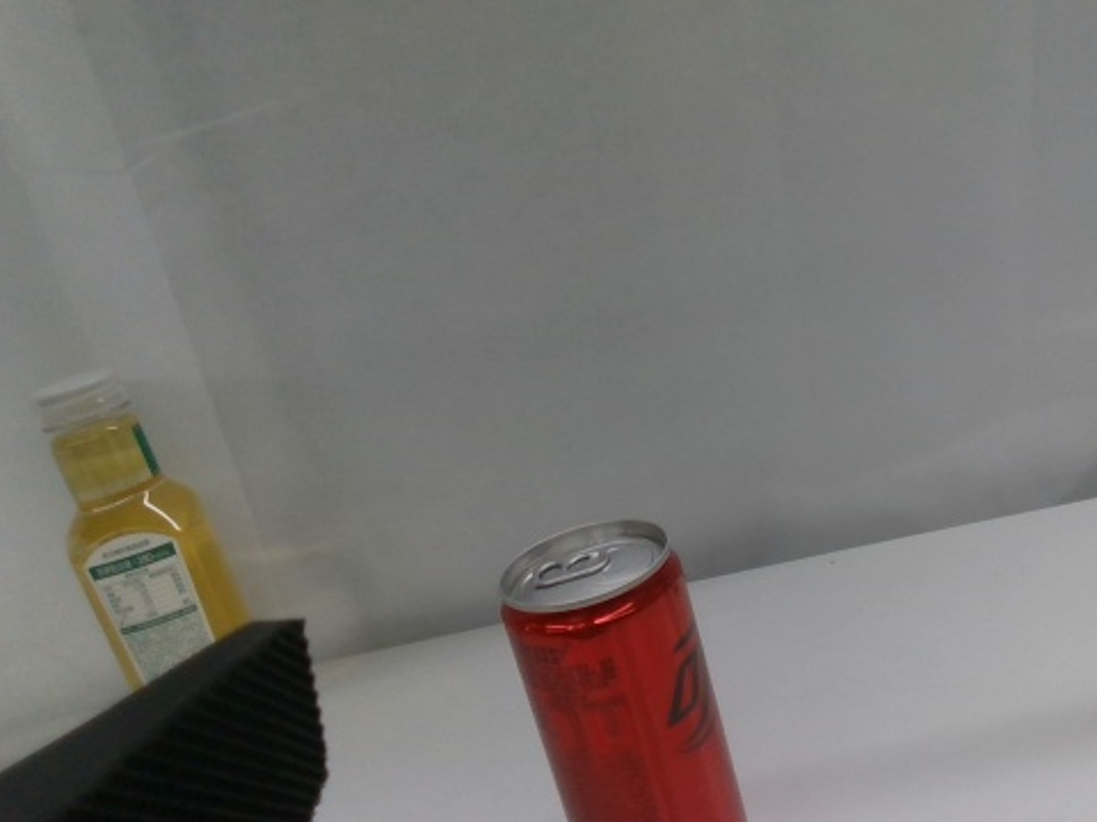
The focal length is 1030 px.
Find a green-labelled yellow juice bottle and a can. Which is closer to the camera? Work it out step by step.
Green-labelled yellow juice bottle: at (149, 562), depth ≈ 53.9 cm
Can: at (597, 597), depth ≈ 29.4 cm
Depths: 29.4 < 53.9
Closer: can
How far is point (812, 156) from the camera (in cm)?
56.5
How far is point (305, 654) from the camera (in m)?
0.118
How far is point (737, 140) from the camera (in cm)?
55.9
